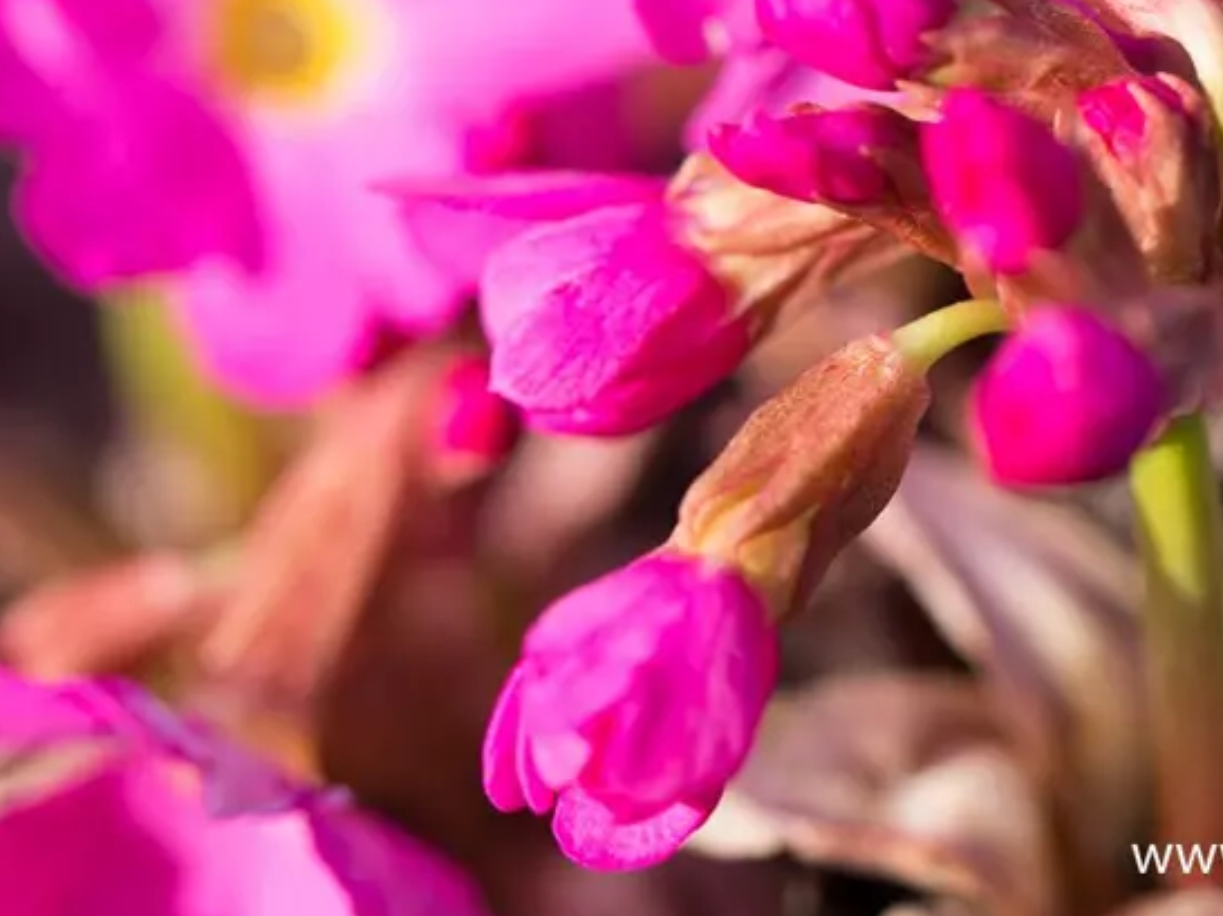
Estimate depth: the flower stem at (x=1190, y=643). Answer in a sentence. The camera is 0.104 m from the flower stem at (x=1190, y=643).
